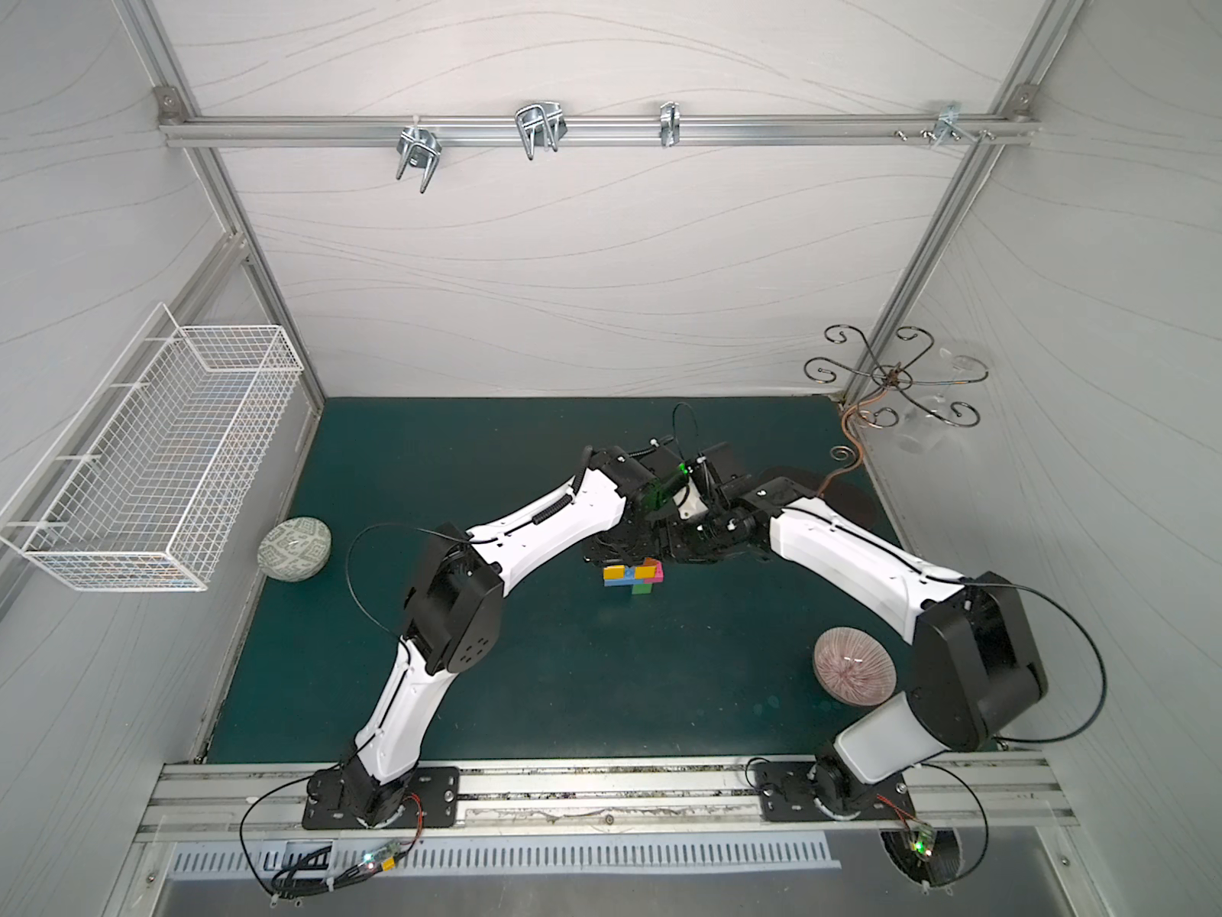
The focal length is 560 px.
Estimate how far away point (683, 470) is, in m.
0.74
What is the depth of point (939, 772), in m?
0.69
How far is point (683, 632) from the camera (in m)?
0.90
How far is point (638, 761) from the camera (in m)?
0.78
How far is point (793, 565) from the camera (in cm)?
60.8
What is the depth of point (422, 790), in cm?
75.3
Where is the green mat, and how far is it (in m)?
(772, 656), 0.865 m
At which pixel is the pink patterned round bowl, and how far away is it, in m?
(847, 659), 0.847 m
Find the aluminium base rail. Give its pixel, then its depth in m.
(1000, 797), 0.759 m
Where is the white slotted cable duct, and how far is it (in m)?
(633, 857), 0.711 m
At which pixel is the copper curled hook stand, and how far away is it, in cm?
(884, 380), 82.4 cm
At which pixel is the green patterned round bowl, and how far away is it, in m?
(291, 549), 0.978 m
